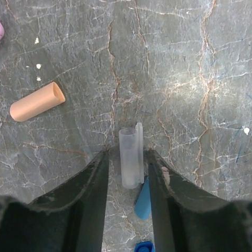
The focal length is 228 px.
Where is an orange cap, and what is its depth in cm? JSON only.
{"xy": [36, 101], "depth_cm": 12.8}
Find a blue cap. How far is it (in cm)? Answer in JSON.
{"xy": [143, 200], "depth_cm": 15.8}
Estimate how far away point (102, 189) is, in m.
0.099
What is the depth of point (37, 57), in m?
0.127
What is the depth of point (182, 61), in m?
0.127
